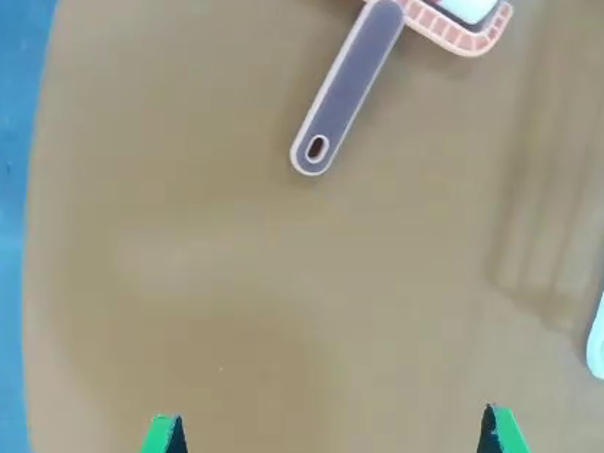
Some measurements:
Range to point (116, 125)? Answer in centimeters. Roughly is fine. That's 30 centimeters.
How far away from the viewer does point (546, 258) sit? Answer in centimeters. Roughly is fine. Maybe 36 centimeters.
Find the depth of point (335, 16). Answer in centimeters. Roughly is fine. About 31 centimeters from the camera.
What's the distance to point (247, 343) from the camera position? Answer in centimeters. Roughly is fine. Approximately 34 centimeters.
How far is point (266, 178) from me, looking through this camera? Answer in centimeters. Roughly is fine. Somewhere near 32 centimeters.
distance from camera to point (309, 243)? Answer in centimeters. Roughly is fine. I'd say 33 centimeters.
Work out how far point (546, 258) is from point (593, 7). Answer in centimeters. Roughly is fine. Estimated: 20 centimeters.
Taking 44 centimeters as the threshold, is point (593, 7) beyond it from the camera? No
